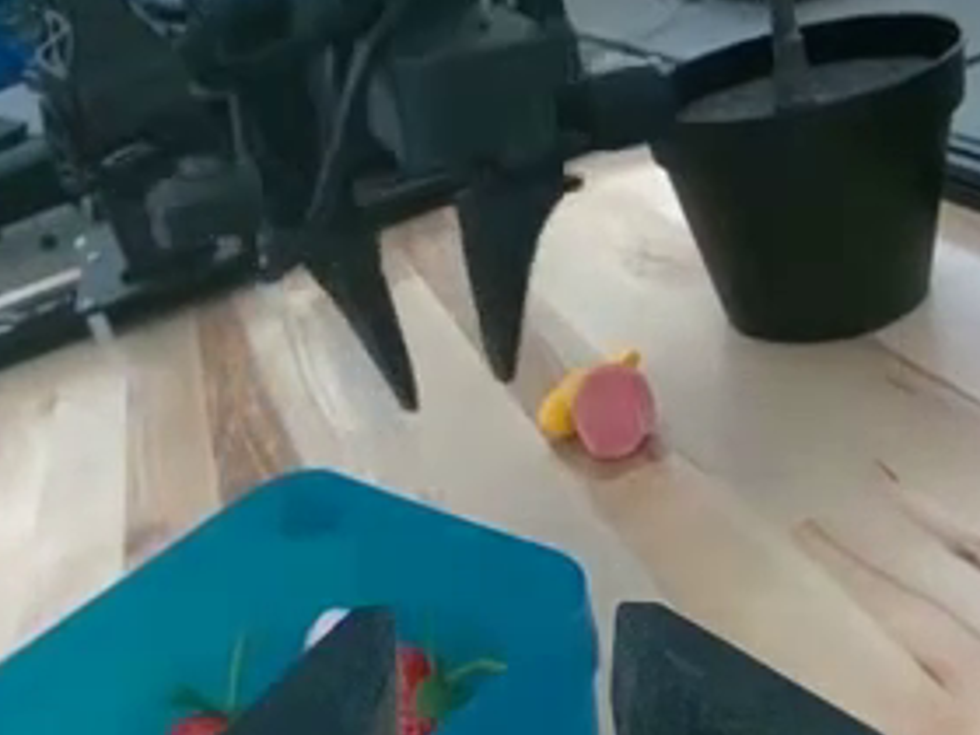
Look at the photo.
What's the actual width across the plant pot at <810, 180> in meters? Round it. 0.10
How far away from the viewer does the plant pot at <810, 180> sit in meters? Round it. 0.41
